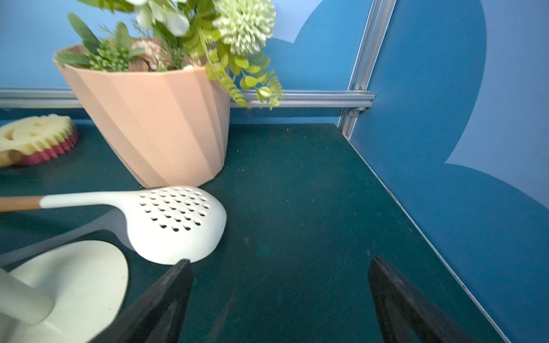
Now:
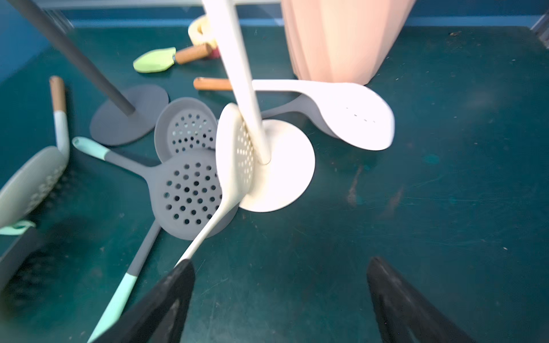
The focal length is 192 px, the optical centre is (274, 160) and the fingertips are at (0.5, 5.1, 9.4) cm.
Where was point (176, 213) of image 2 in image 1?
out of view
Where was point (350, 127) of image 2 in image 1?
[155, 242]
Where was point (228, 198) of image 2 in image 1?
out of view
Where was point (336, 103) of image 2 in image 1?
[145, 214]
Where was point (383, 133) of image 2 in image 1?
[204, 237]
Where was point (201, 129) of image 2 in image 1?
out of view
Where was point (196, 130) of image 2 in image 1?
out of view
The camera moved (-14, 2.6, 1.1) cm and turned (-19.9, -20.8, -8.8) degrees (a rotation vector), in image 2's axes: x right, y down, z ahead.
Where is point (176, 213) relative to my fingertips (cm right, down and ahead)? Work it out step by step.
Match in image 1: out of view, so can't triangulate
Depth ≈ 22.2 cm
Right of the camera ≈ -11.4 cm
Down from the camera ≈ 5.7 cm
From the fingertips = (right, down, depth) − fingertips = (-11.4, 5.7, 22.2) − (0.5, 5.1, 9.4) = (-11.9, 0.6, 12.8) cm
Between the fingers? no
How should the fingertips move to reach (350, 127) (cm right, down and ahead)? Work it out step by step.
Match in image 1: (155, 242)
Lens distortion: small
Without the rotation = (155, 242) rotated by (19.9, 20.8, 8.8) degrees = (237, 154)
Parallax in x = 237 − 350 = -113 px
Pixels from centre = 237 − 274 = -37 px
Depth = (focal length × move right − pixels from centre × move ahead) / parallax = (192 × (-14) − (-37) × 1.1) / (-113) = (-2688 − (-40.7)) / (-113) = -2647.3 / (-113) = 23.4 cm
Right of the camera ≈ 9.3 cm
Down from the camera ≈ -3.8 cm
From the fingertips = (right, down, depth) − fingertips = (9.3, -3.8, 23.4) − (0.5, 5.1, 9.4) = (8.8, -8.9, 14.0) cm
Between the fingers? no
